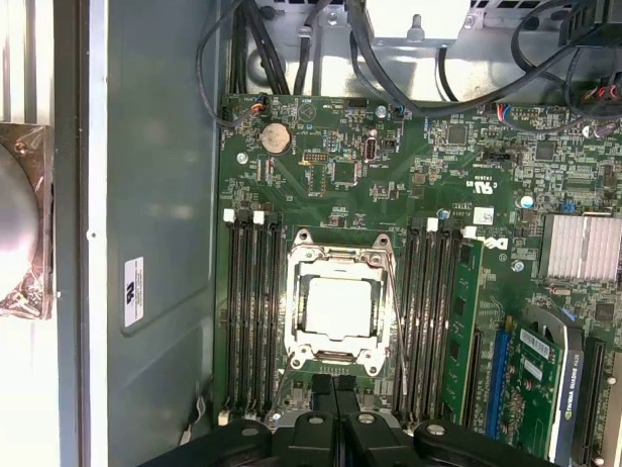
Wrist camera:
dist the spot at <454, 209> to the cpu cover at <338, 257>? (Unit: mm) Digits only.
86
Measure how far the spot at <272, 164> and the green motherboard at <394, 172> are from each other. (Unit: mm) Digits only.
85
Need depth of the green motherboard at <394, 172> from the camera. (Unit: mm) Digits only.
275
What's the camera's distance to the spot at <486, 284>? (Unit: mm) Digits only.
277
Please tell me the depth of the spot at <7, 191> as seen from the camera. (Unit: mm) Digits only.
302
